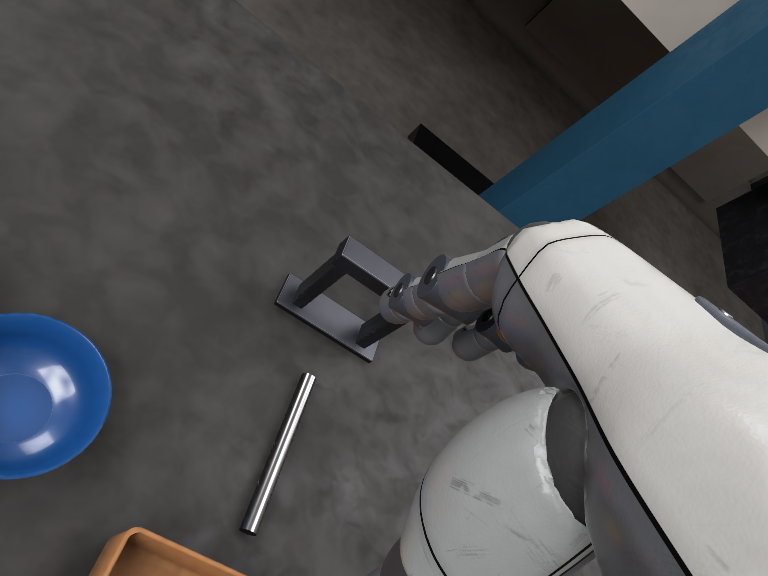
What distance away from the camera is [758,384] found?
0.252ft

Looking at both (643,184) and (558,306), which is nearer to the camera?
(558,306)

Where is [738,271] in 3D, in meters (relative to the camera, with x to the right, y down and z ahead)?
(1.298, -0.060, 2.171)

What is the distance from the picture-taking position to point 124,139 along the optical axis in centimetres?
61.0

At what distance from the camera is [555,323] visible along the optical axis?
0.355 feet

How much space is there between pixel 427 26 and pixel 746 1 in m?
1.556

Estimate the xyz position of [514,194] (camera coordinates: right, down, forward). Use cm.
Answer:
(43.5, -31.2, 197.8)

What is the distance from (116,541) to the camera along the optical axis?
42.5 centimetres

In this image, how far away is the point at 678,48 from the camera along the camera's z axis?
64.69 inches

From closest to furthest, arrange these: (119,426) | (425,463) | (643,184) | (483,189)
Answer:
(119,426)
(425,463)
(483,189)
(643,184)

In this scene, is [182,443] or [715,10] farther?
[715,10]

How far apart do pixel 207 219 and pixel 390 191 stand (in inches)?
11.07

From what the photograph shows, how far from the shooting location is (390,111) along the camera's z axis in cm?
234.4

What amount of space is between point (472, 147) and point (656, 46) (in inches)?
50.33

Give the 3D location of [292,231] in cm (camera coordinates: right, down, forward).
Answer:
(-10.6, -6.6, 68.9)

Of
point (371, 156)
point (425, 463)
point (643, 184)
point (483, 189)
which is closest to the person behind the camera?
point (425, 463)

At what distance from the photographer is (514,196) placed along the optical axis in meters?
1.969

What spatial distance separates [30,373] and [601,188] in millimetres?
1704

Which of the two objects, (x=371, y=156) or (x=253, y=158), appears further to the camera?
(x=371, y=156)

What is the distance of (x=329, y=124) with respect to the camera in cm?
80.4

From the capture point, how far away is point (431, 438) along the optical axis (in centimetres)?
68.4

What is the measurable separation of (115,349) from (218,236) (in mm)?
165

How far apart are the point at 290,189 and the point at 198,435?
1.035ft
